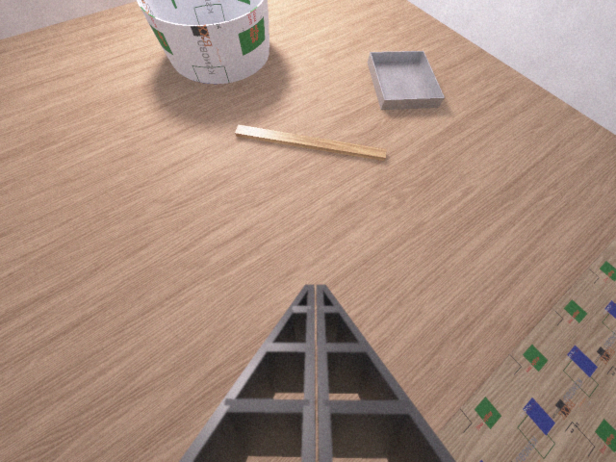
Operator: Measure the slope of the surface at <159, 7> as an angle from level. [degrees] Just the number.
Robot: 87
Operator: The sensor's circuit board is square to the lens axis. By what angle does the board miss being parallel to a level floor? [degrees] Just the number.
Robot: 23
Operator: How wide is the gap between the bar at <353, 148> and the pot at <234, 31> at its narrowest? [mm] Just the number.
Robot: 113
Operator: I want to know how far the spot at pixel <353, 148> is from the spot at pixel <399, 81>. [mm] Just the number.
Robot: 200
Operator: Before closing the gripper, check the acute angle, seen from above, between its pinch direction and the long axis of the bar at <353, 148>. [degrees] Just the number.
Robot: 10
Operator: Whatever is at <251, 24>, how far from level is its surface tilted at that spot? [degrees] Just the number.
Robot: 88
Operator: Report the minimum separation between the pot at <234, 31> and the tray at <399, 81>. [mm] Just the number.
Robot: 193
